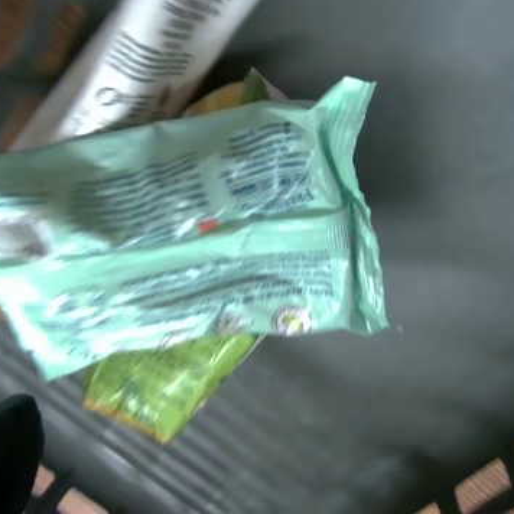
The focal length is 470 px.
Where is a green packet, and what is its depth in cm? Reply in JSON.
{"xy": [149, 384], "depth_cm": 17.0}
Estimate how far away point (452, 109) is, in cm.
16.9
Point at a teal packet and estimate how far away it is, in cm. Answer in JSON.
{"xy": [165, 233], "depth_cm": 12.6}
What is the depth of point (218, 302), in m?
0.137
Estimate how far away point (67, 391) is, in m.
0.251
